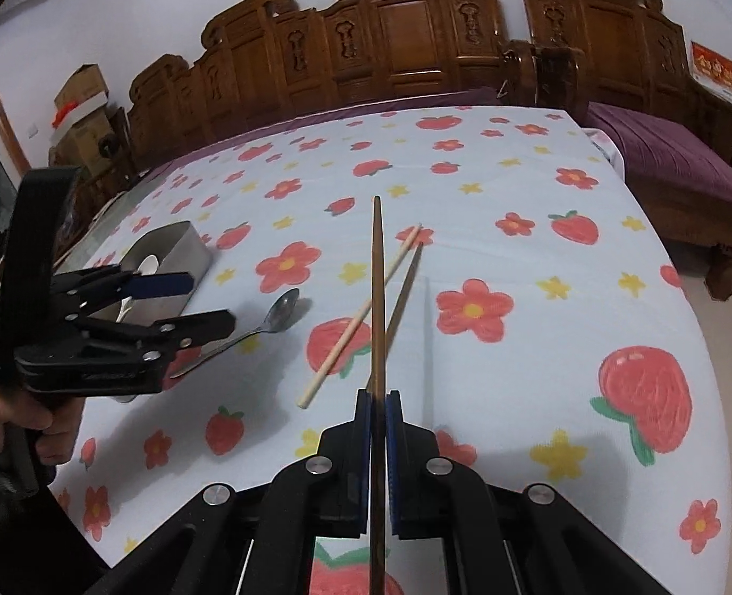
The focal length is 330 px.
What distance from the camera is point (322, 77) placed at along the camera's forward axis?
3.681 feet

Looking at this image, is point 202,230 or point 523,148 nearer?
point 523,148

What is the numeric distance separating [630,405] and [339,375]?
0.629ft

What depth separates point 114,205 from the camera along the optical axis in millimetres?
878

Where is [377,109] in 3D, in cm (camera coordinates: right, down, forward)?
(3.5, -65.9, 100.9)

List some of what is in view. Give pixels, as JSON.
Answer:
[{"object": "dark chopstick", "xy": [377, 291]}]

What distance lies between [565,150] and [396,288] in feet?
1.11

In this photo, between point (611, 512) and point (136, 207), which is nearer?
point (611, 512)

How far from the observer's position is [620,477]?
11.8 cm

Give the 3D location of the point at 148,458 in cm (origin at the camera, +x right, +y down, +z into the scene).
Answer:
(-17.8, 12.5, 19.7)

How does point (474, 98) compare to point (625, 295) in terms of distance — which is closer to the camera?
point (625, 295)

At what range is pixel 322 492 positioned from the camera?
0.07 m

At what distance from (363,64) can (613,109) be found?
931 millimetres

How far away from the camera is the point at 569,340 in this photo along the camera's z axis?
7.31 inches

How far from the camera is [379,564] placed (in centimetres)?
8.3

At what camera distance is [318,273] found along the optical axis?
11.43 inches

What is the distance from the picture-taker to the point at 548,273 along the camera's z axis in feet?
0.74

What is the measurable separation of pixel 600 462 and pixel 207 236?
47.8cm
